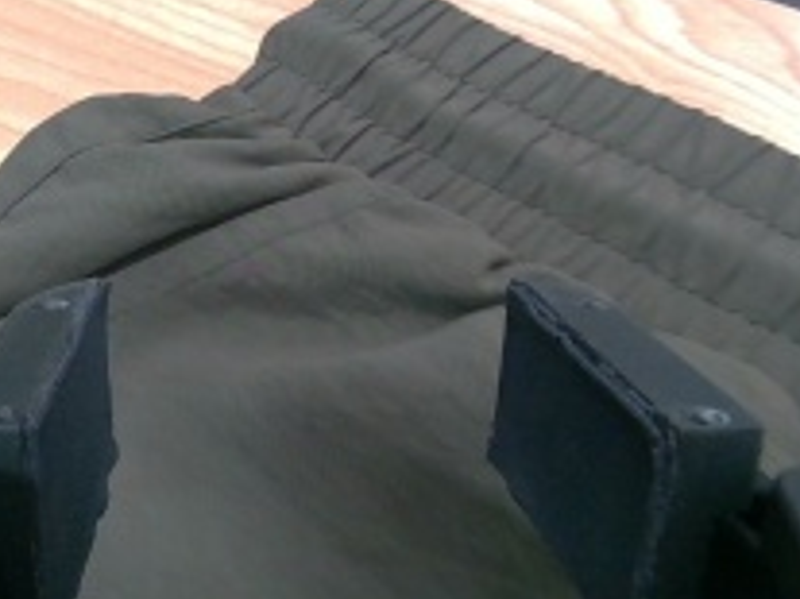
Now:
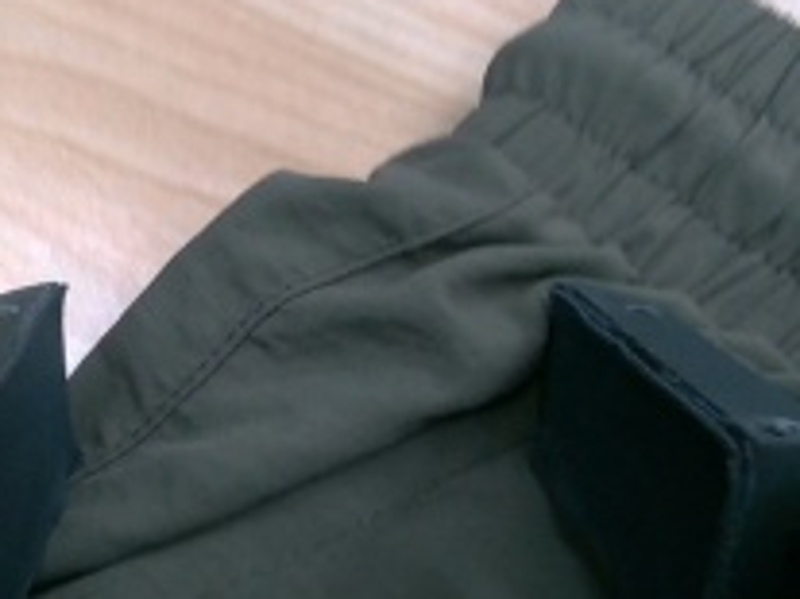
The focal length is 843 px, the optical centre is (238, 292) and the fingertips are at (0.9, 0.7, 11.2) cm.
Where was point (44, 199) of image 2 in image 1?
out of view
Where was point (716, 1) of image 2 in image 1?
out of view
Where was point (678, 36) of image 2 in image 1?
[373, 17]
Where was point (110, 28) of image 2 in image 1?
[32, 49]
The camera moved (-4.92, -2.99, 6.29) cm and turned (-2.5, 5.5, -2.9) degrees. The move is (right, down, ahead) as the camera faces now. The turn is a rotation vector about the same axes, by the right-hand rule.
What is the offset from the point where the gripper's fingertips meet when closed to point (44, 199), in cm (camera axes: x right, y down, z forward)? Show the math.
In image 1: out of view, so can't triangulate
Depth by eye ≈ 13.2 cm
Right of the camera = (x - centre x) × depth / focal length = (44 - 238) × 13.2 / 843 = -3.0 cm
Down from the camera = (y - centre y) × depth / focal length = (199 - 292) × 13.2 / 843 = -1.5 cm
Offset = (right, down, depth) - fingertips = (-3.0, -1.5, 13.2) - (0.9, 0.7, 11.2) = (-3.9, -2.2, 2.0) cm
Would closing now pinch that exact spot? no
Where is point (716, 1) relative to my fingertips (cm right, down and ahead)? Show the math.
In image 1: out of view, so can't triangulate
Depth by eye ≈ 12.6 cm
Right of the camera = (x - centre x) × depth / focal length = (716 - 238) × 12.6 / 843 = 7.1 cm
Down from the camera = (y - centre y) × depth / focal length = (1 - 292) × 12.6 / 843 = -4.3 cm
Offset = (right, down, depth) - fingertips = (7.1, -4.3, 12.6) - (0.9, 0.7, 11.2) = (6.2, -5.0, 1.4) cm
Would closing now pinch that exact spot? no
